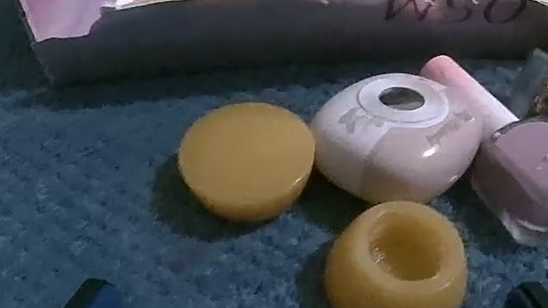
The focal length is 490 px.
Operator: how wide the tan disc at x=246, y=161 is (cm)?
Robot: around 3.7 centimeters
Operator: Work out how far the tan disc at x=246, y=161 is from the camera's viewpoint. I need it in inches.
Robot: around 5.2 inches
